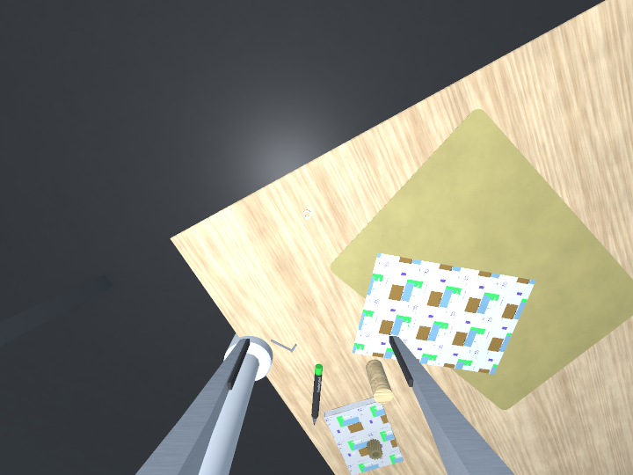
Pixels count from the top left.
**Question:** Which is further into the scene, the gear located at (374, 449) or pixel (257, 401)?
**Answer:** Pixel (257, 401).

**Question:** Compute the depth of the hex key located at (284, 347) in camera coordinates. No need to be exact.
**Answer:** 45 centimeters.

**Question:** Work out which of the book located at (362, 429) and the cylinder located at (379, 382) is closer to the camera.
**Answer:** The cylinder.

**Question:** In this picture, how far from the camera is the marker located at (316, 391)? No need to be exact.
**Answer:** 46 centimeters.

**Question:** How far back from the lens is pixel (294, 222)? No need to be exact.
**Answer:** 39 centimeters.

